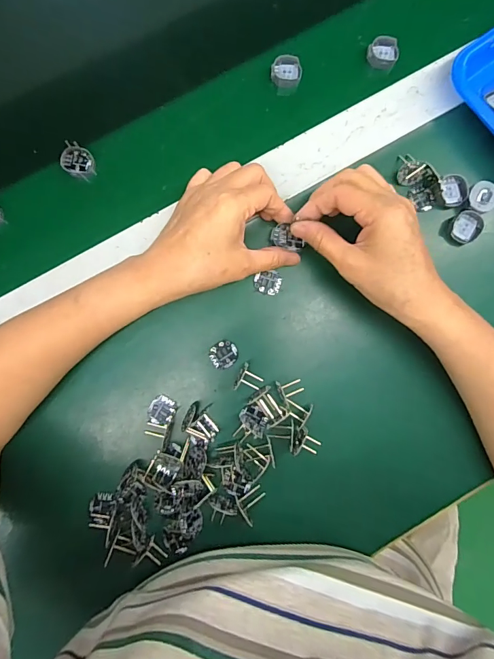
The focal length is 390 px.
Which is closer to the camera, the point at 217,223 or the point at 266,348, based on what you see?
the point at 217,223

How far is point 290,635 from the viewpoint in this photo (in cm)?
27.4

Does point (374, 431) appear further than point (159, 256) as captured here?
Yes

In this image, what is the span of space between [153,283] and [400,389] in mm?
225

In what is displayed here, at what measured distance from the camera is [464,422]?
33.8 centimetres

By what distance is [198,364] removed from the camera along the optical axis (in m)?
0.35

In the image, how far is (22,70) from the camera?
2.975 feet

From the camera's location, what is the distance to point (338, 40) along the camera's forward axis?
1.170 ft

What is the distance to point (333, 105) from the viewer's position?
0.38 meters

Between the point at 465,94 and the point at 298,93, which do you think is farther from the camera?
the point at 298,93

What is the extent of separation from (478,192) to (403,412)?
204 millimetres

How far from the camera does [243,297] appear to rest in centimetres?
34.6

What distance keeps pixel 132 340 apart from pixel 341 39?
354mm

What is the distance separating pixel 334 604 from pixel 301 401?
0.14 metres

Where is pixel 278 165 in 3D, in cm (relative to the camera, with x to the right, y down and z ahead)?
(3.0, -15.3, 34.5)

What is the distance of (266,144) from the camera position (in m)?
0.39

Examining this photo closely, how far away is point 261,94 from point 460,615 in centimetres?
45.5

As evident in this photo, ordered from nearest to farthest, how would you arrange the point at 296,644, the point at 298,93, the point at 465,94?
the point at 296,644
the point at 465,94
the point at 298,93

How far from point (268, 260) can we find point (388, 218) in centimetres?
10.1

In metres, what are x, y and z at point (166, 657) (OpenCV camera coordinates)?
(-0.044, 0.176, 0.234)

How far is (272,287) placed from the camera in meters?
0.34

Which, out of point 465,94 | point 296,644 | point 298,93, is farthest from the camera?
point 298,93

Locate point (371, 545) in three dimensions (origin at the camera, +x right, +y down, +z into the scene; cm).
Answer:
(10.3, 17.5, 35.0)
